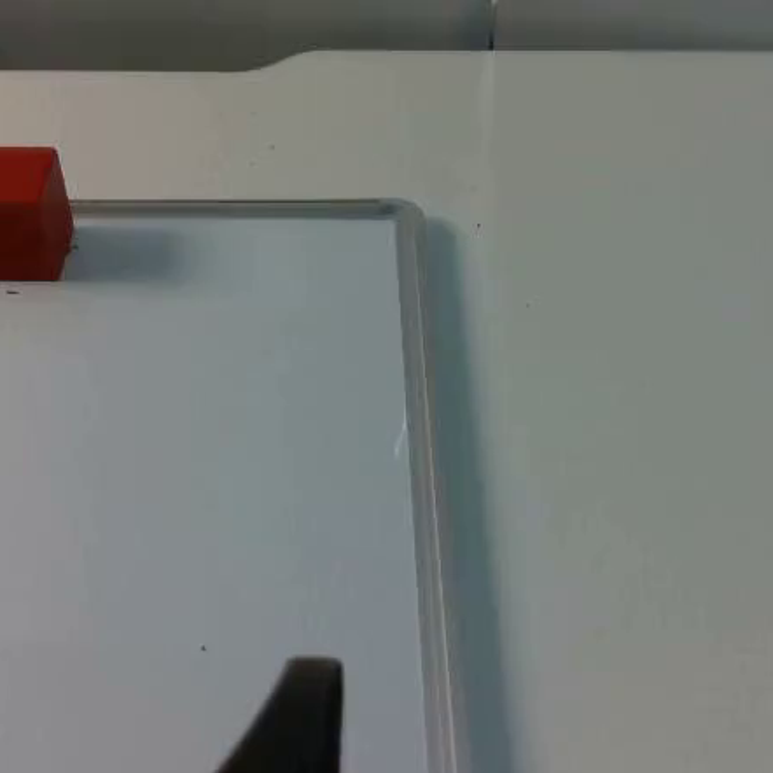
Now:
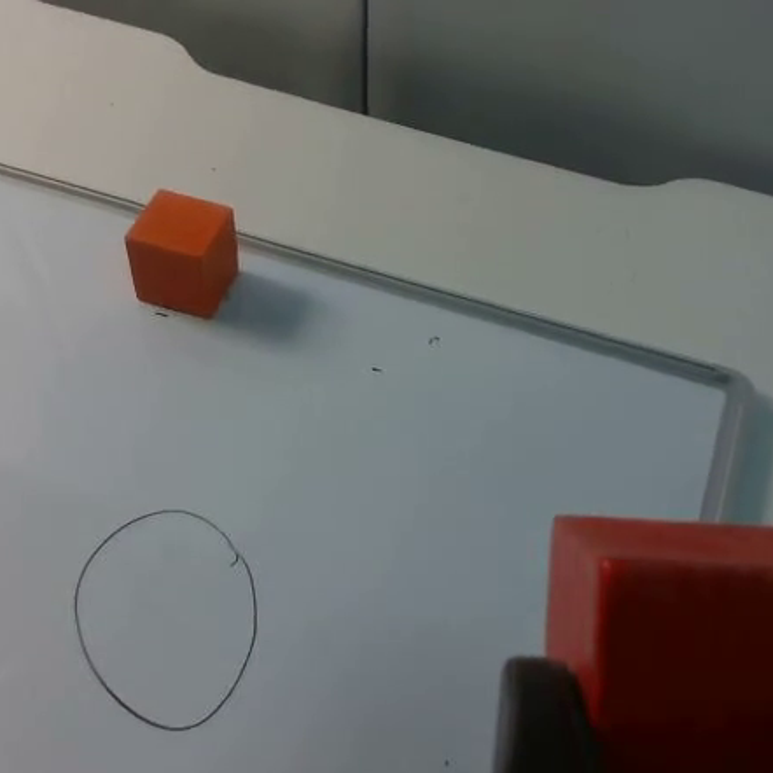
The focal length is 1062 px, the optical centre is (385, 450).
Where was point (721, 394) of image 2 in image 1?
[390, 224]
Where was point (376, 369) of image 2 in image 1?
[15, 295]
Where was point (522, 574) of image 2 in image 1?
[237, 443]
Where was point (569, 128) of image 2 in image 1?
[168, 41]
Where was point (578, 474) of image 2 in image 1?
[269, 334]
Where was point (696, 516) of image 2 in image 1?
[402, 338]
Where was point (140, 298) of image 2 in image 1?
out of view
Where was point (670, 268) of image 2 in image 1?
[307, 132]
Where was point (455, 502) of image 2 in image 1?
[143, 397]
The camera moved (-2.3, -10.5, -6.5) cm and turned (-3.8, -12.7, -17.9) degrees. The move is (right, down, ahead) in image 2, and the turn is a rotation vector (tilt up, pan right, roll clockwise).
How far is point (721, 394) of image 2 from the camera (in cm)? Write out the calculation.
Match in image 1: (390, 224)
Lens distortion: small
With the camera's turn undone = (390, 224) rotated by (3.8, 12.7, 17.9) degrees = (713, 192)
Shift in y = 192 - 394 = -202 px
Pixels from centre = 192 - 450 = -258 px
Depth = (focal length * move down - pixels from centre * move ahead) / shift = (1062 * (-10.5) - (-258) * (-6.5)) / (-202) = (-11151 - 1677) / (-202) = -12828 / (-202) = 63.5 cm
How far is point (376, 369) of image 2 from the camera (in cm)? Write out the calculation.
Match in image 1: (15, 295)
Lens distortion: small
With the camera's turn undone = (15, 295) rotated by (3.8, 12.7, 17.9) degrees = (330, 164)
Shift in y = 164 - 369 = -205 px
Pixels from centre = 164 - 450 = -286 px
Depth = (focal length * move down - pixels from centre * move ahead) / shift = (1062 * (-10.5) - (-286) * (-6.5)) / (-205) = (-11151 - 1859) / (-205) = -13010 / (-205) = 63.5 cm
